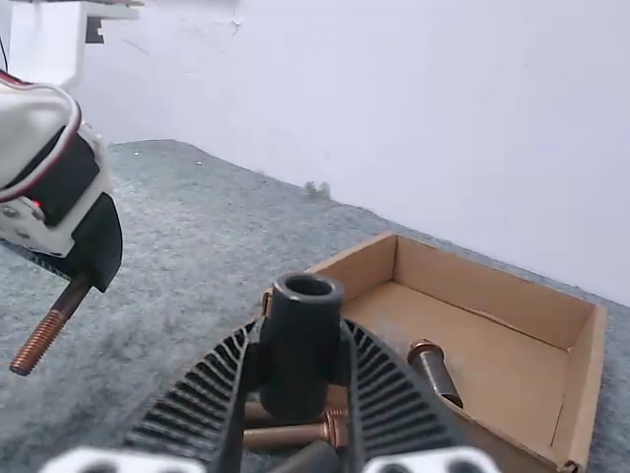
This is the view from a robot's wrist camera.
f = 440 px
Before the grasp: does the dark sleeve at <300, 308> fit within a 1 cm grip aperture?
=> no
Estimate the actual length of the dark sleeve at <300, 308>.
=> 4 cm
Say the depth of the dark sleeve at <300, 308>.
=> 11 cm
